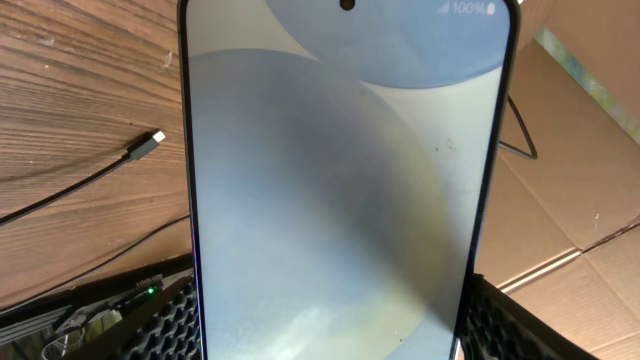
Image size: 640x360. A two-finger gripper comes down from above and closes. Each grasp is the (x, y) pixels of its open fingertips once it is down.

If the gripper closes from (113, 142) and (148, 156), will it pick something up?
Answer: Yes

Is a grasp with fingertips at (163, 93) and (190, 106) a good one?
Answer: No

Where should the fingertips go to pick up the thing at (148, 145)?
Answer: [[117, 138], [152, 154]]

